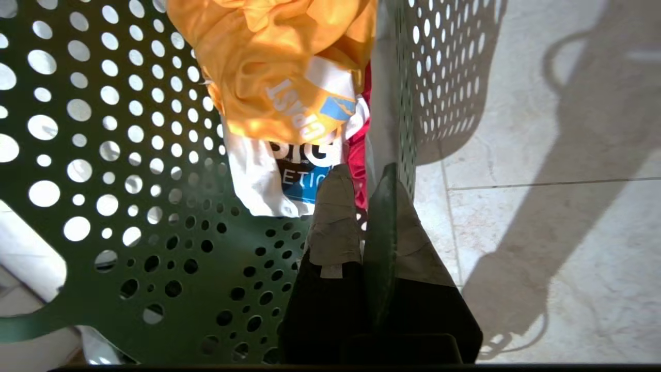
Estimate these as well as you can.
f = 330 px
500 millimetres: is the point at column 467, row 25 farther than that from the camera? (Y/N)
N
100 millimetres: is the point at column 538, row 16 farther than that from the camera? (Y/N)
Y
200 millimetres: is the point at column 606, row 172 farther than that from the camera? (Y/N)
Y
640 millimetres: is the point at column 614, row 120 farther than that from the camera? (Y/N)
N
150 millimetres: is the point at column 631, row 34 farther than that from the camera? (Y/N)
Y
1000 millimetres: is the point at column 594, row 355 farther than that from the camera? (Y/N)
N
